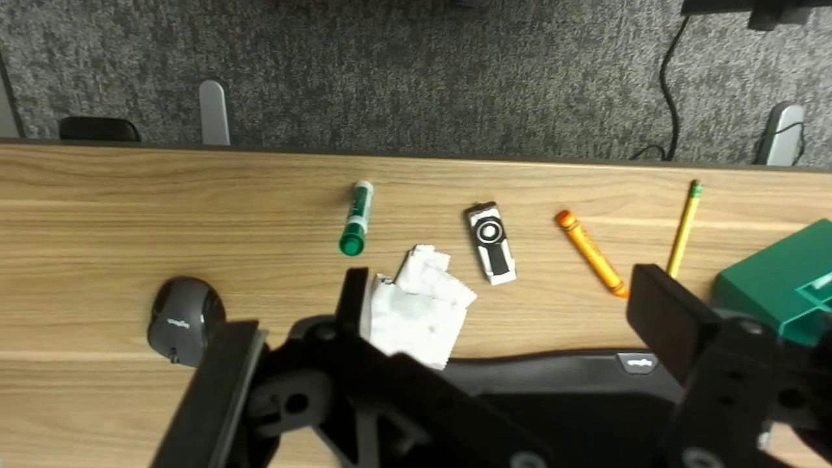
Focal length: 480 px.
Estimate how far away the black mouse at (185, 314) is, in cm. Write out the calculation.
True span ≈ 8.0 cm
Opposite edges: (161, 353), (206, 282)
Apparent span = sqrt((206 - 161)^2 + (353 - 282)^2) = 84 px
Distance from the camera = focal length * true span / apparent span = 480 * 8.0 / 84 = 45.7 cm
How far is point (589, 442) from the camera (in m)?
0.084
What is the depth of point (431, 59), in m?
1.067
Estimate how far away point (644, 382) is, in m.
0.514
